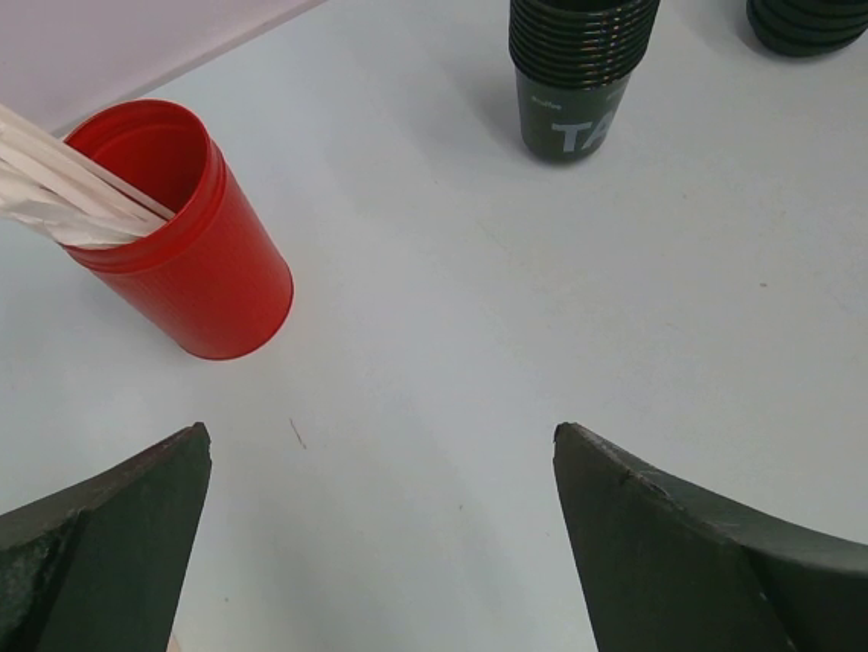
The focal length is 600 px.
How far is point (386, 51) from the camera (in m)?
0.545
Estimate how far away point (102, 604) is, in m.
0.094
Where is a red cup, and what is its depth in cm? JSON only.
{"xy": [209, 278], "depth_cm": 36.2}
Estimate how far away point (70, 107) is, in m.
0.587
